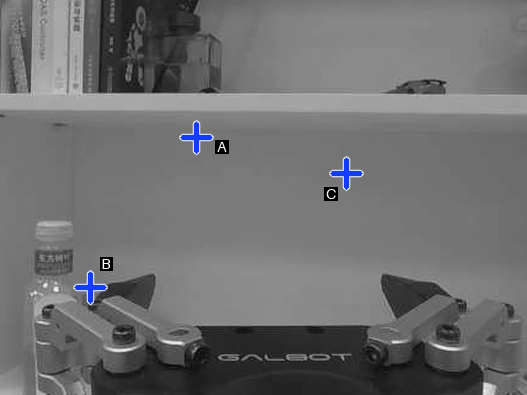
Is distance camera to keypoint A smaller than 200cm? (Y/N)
Y
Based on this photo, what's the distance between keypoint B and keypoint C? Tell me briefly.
Roughly 42.8cm.
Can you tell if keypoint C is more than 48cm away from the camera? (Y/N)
Y
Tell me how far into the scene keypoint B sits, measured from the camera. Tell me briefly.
It's roughly 75.3cm from the lens.
